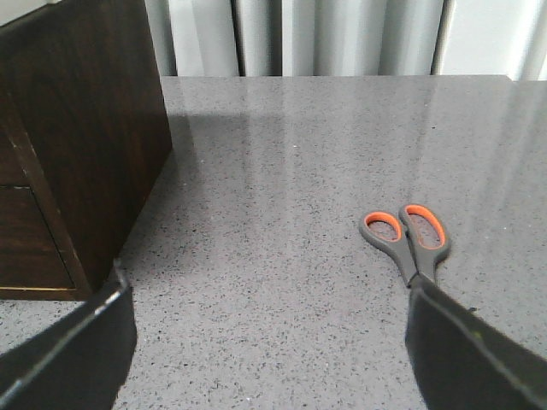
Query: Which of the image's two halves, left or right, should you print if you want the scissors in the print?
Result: Right
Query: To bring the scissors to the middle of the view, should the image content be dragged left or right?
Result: Left
